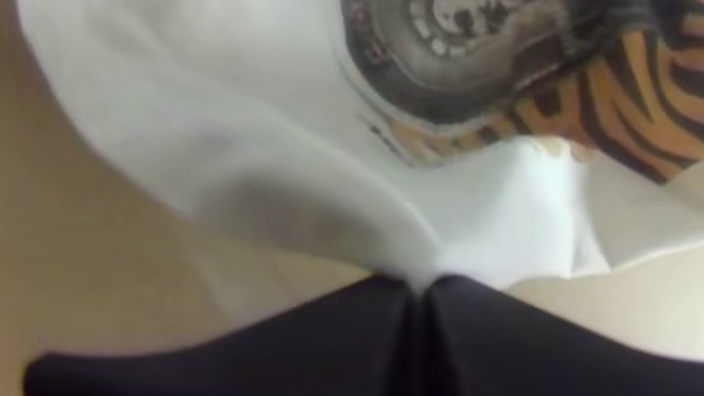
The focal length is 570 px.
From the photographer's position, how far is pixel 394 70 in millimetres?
315

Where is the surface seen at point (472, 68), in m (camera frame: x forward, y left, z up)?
(0.318, -0.069, 0.075)

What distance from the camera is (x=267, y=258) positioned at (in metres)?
0.292

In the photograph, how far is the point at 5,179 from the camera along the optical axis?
252 mm

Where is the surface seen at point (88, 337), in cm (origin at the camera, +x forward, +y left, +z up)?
(25.2, 12.9, -7.0)

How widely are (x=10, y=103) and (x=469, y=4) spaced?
27.2 cm

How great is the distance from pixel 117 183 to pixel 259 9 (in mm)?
118

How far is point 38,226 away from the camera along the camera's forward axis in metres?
0.254

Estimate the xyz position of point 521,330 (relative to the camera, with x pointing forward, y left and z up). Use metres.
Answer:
(0.068, -0.021, -0.017)

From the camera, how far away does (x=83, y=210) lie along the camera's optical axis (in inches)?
10.40

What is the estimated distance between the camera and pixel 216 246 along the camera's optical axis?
0.285 m

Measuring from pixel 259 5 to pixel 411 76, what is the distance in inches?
3.70

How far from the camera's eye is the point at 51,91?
268mm

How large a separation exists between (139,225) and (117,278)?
1.14 inches

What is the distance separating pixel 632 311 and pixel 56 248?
0.368 metres

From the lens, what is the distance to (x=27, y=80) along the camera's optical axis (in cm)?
26.5

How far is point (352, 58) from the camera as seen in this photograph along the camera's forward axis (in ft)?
1.017

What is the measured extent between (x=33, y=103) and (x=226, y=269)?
0.443 feet
